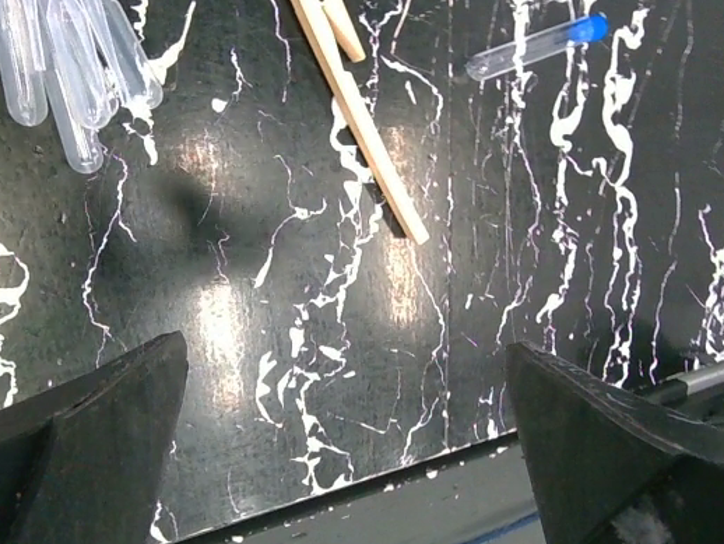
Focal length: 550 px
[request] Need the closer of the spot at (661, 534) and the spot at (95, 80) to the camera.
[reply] spot at (661, 534)
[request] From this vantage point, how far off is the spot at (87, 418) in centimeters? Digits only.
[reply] 9.1
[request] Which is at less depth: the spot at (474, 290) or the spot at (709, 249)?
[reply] spot at (474, 290)
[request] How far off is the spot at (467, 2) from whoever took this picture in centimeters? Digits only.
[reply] 26.2
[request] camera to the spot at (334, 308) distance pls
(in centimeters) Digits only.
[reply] 26.6
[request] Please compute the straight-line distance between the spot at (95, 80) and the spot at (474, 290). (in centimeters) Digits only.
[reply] 20.6
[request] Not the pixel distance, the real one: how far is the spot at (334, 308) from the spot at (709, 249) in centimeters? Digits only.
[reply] 28.6
